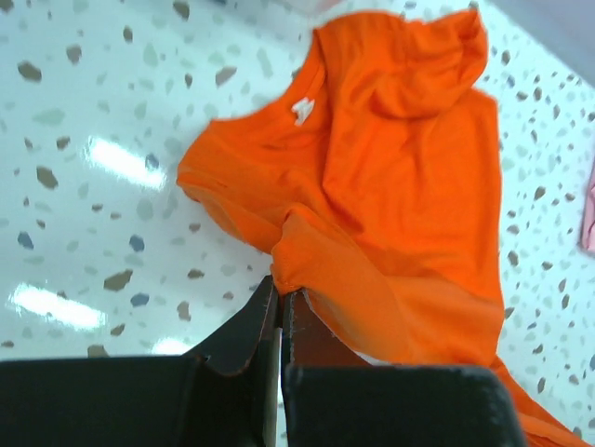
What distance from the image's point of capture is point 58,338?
0.31 meters

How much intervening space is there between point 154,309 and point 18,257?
118mm

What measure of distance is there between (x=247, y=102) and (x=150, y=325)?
0.23 metres

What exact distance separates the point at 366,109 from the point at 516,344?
0.36 m

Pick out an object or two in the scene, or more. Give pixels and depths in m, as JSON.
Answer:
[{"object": "small white label", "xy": [302, 111], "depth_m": 0.372}]

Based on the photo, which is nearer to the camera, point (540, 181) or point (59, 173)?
point (59, 173)

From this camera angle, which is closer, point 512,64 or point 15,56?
point 15,56

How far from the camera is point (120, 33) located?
13.08 inches

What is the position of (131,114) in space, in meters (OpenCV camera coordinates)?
(-0.159, -0.104, 0.332)

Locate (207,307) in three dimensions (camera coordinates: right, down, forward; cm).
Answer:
(-9.2, 7.8, 34.6)

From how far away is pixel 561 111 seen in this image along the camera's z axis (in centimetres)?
51.3

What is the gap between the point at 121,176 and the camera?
1.074ft

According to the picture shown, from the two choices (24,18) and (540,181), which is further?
(540,181)

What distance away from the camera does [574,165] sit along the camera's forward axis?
0.52m

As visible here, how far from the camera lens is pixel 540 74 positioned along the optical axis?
50.3 centimetres

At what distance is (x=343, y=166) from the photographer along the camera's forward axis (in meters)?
0.39

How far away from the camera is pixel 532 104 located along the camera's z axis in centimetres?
49.5

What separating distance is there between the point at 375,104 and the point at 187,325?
0.984 feet
